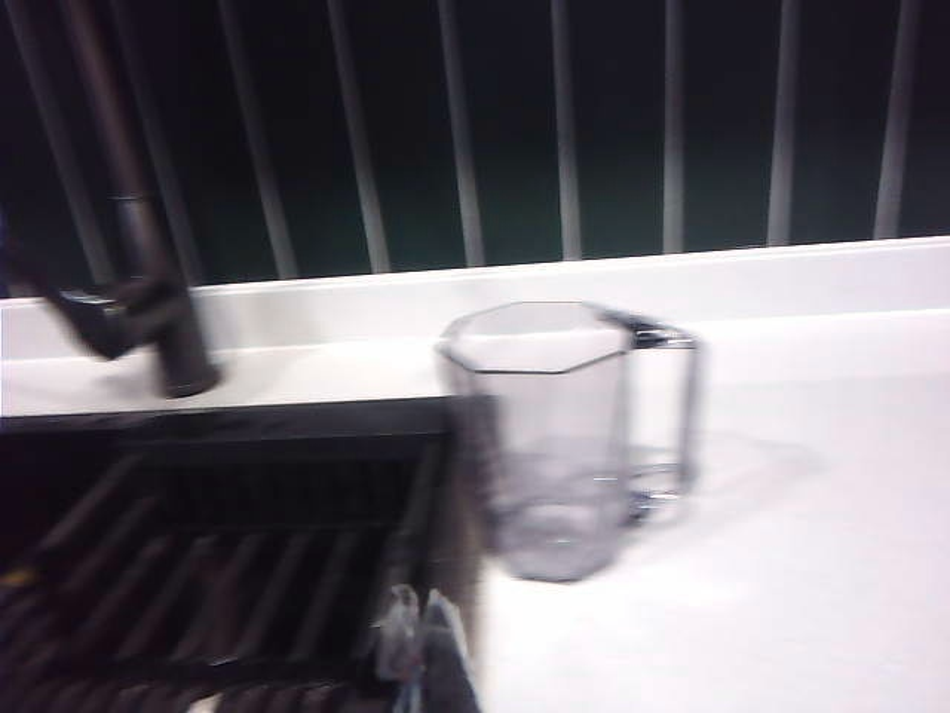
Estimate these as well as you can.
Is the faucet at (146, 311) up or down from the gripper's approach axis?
down
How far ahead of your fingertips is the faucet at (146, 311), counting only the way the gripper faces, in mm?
325 mm
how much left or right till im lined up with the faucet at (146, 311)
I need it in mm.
218 mm left
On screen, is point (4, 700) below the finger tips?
yes
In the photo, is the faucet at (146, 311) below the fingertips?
no
